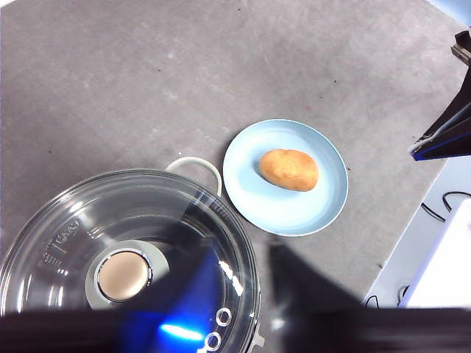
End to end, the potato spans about 8.7 centimeters.
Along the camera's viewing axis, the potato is 48.2 centimeters out.
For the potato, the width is 5.7 centimeters.
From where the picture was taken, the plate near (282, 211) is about 50.9 centimeters away.
